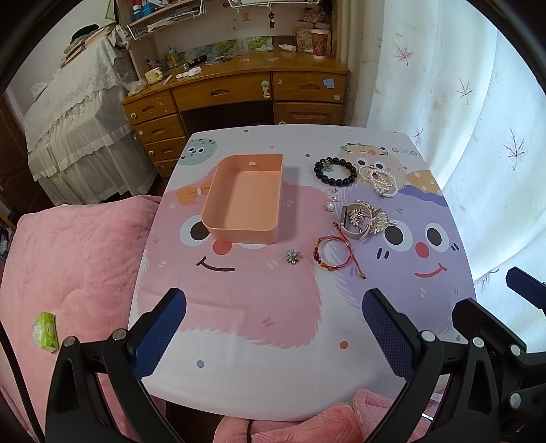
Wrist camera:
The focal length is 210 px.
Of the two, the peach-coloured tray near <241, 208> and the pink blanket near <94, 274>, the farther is the pink blanket.
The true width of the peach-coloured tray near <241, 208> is 136 millimetres.
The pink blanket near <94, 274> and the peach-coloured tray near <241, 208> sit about 555 millimetres from each other.
